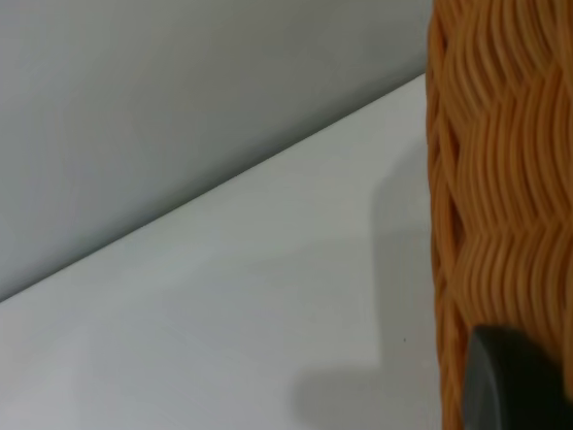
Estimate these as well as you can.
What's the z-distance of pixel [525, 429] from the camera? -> approximately 9.2 centimeters
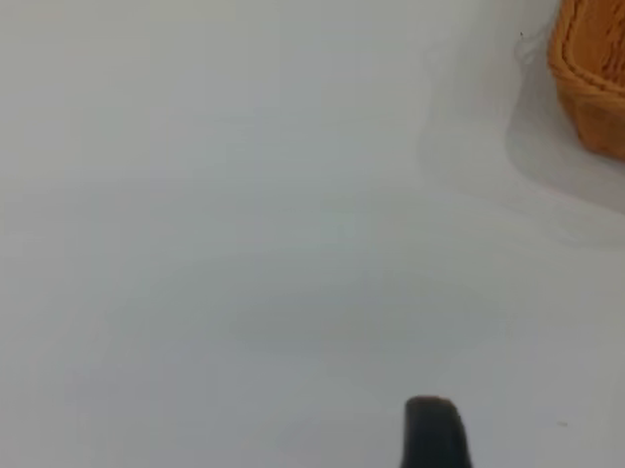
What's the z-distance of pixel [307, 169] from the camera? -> approximately 56.5 centimeters
